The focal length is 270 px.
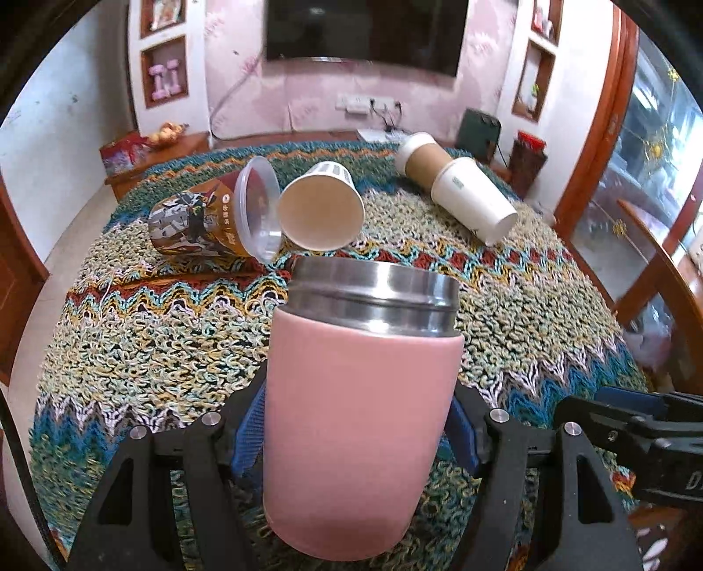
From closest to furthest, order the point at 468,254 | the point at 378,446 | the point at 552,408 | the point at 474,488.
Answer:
the point at 378,446 < the point at 474,488 < the point at 552,408 < the point at 468,254

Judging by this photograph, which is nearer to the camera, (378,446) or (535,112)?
(378,446)

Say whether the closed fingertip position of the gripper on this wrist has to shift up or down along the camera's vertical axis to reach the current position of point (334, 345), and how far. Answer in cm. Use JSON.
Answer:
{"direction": "up", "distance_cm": 2.3}

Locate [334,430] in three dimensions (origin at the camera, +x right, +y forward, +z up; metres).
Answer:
(-0.005, 0.061, -0.034)

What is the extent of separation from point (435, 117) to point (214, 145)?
1.321 metres

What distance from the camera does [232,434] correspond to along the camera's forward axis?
0.218 ft

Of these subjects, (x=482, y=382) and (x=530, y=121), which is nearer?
(x=482, y=382)

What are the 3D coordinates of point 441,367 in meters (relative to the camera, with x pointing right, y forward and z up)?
(0.023, 0.066, -0.019)

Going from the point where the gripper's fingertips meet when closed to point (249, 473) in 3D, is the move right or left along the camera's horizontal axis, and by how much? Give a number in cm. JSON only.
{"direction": "left", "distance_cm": 5.9}

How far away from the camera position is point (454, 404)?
0.080 metres

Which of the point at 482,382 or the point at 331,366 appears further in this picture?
the point at 482,382

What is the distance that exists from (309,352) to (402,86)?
1.670 m

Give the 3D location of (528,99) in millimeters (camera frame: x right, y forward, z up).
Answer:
(1190, 1179, 1313)

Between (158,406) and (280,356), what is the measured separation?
0.462 ft

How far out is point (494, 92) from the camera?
47.61 inches

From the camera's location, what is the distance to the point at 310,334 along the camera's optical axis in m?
0.063

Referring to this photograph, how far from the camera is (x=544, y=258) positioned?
0.267 metres

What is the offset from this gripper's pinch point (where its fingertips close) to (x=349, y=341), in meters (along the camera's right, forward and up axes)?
(0.000, -0.070, 0.024)

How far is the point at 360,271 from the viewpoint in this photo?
0.220 feet

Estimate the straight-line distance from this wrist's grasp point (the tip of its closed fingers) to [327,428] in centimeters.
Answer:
7.0

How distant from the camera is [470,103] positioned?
1289 millimetres

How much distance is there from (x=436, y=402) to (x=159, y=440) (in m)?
0.086

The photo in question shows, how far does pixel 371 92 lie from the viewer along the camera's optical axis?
3.960ft

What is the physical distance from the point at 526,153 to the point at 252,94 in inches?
62.66

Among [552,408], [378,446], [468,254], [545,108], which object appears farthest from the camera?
[545,108]

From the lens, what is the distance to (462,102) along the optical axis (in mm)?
1284

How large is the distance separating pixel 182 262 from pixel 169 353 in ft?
0.314
